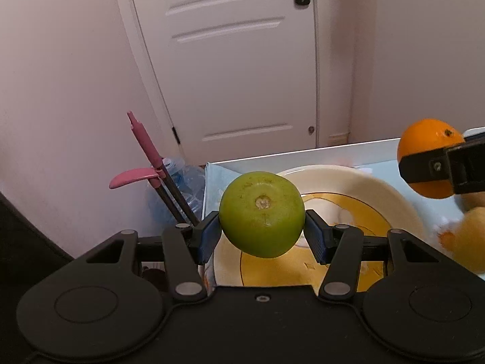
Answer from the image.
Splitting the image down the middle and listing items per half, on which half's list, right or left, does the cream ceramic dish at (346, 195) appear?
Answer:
Right.
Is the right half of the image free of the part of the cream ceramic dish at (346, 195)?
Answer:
No.
